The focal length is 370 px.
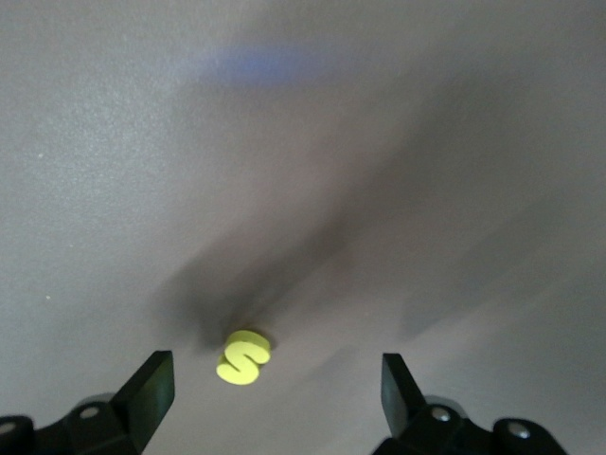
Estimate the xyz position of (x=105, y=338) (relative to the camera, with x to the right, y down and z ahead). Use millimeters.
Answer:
(-91, 50, 166)

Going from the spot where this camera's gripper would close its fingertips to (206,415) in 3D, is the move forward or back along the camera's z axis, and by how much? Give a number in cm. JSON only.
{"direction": "forward", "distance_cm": 2.0}

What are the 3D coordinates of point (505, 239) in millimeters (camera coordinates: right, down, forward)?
(89, 5, 163)

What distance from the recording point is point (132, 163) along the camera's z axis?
142mm

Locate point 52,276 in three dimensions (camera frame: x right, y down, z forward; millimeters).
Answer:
(-108, 20, 154)

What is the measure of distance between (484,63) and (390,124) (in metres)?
0.041

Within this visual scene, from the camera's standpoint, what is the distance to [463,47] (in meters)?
0.136

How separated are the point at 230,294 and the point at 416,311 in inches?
3.40

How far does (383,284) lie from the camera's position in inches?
6.54

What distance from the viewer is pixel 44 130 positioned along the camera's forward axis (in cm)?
13.6

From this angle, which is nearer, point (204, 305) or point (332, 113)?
point (332, 113)

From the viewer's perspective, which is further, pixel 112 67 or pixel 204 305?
pixel 204 305

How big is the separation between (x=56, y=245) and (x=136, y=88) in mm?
73

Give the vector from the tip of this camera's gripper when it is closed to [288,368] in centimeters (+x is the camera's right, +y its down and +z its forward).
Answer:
(0.3, 0.8, 1.4)

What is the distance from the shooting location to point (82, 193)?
0.144m

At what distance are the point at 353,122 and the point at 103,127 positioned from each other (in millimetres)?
95

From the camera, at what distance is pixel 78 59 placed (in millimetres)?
129

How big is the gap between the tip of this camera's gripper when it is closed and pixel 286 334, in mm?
13

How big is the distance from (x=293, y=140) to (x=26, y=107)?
0.322ft

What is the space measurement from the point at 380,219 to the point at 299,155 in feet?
0.143

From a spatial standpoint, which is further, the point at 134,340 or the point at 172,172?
the point at 134,340

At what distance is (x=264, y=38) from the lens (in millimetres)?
131

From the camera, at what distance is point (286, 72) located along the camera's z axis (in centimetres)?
13.5

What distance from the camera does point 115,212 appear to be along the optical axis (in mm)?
147

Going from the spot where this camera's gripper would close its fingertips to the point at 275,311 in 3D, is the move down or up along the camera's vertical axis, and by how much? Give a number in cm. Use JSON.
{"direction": "up", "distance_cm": 2.2}
